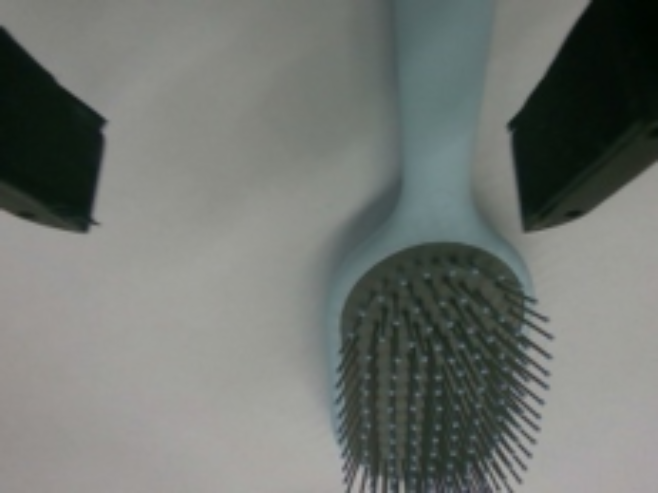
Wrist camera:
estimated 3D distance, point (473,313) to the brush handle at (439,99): 0.06 m
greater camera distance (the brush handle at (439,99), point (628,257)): Point (628,257)
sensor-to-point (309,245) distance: 0.16 m
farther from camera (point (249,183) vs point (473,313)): Point (249,183)
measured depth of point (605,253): 0.16 m
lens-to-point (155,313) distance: 0.17 m
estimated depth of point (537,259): 0.16 m
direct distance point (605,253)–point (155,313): 0.17 m
